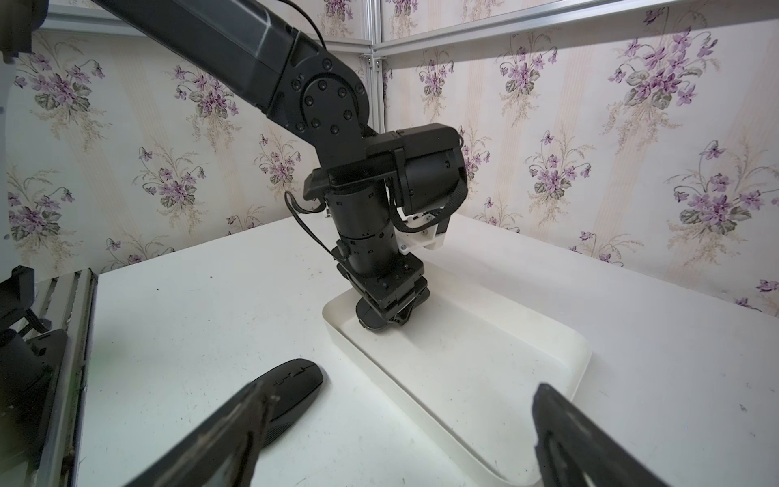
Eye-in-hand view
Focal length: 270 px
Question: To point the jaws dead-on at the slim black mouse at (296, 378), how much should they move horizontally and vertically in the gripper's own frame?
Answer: 10.2 cm to the left and 16.1 cm down

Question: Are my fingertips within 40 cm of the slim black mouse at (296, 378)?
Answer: Yes

